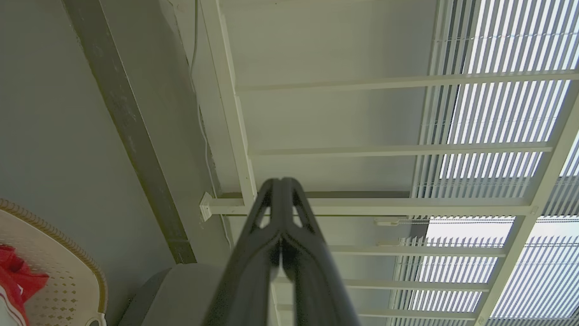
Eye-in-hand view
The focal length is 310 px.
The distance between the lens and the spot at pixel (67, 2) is 53.2cm.
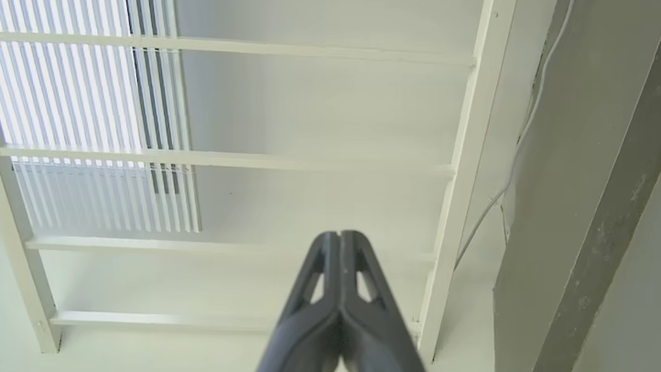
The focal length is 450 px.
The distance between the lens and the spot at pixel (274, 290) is 99.4cm.
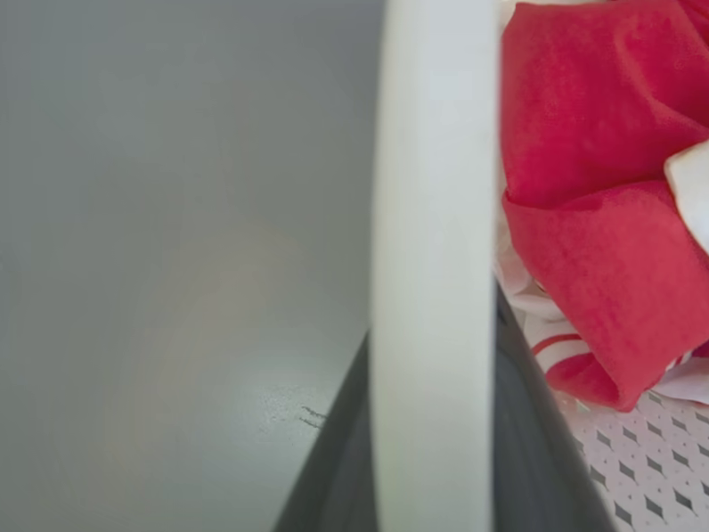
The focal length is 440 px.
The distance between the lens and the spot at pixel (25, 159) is 30.3cm.
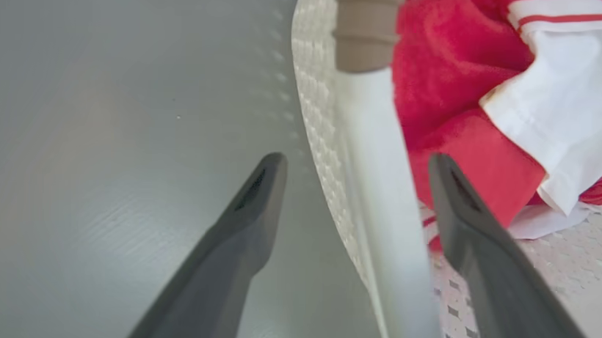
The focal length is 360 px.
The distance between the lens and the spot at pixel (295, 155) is 20.8cm.
